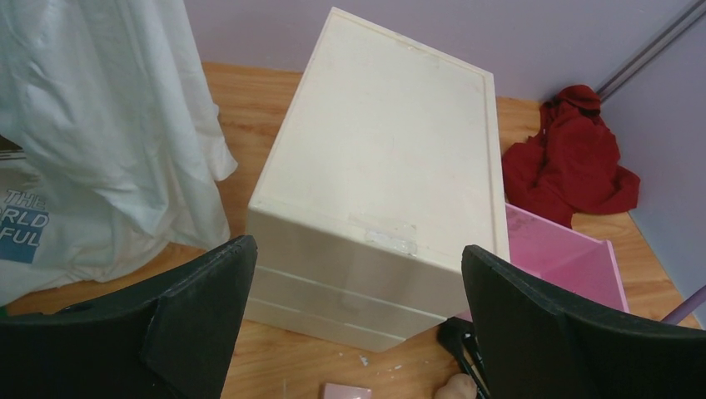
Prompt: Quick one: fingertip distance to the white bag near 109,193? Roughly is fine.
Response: roughly 20 cm

